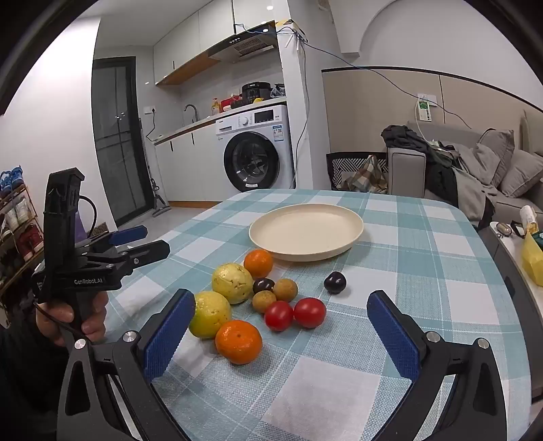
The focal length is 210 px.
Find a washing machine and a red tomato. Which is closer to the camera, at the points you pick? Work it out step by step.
Washing machine: pixel (253, 140), depth ≈ 133.4 cm
Red tomato: pixel (310, 311), depth ≈ 18.5 cm
Depths: 18.5 < 133.4
Answer: red tomato
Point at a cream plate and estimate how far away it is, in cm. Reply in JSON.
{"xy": [304, 231], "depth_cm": 37.9}
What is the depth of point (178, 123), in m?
2.164
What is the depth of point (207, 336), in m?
0.177
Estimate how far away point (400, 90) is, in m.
1.142
